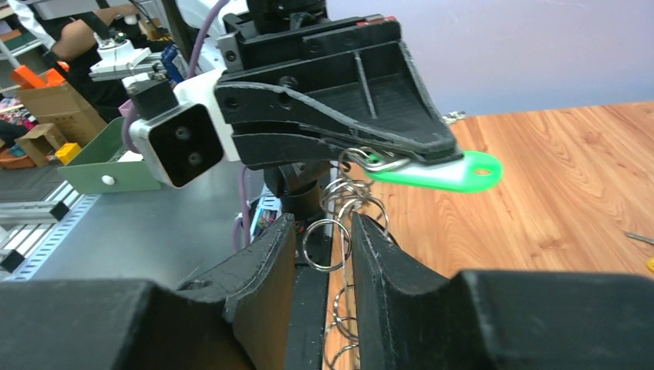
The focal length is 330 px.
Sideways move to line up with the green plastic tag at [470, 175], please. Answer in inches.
My estimate is 2.1 inches to the right.
